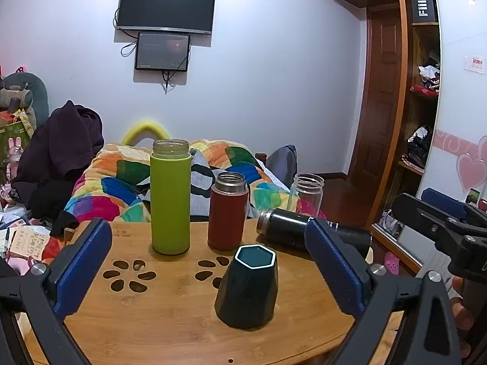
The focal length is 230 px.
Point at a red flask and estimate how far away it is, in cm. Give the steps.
Position in the image: (228, 212)
Edge pixels: (209, 209), (246, 213)
Size in the image = sqrt((246 - 209)^2 + (213 - 209)^2) = 37 px
Physical size: about 6.0 cm
Depth = focal length * physical size / size in the image = 230 * 6.0 / 37 = 37.3 cm
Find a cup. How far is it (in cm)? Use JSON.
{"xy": [247, 287], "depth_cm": 21.1}
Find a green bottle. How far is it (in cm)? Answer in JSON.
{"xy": [169, 197], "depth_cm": 33.5}
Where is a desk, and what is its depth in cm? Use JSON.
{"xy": [171, 321], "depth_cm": 22.3}
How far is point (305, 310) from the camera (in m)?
0.238
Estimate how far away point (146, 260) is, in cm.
33.4
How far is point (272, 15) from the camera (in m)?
1.773
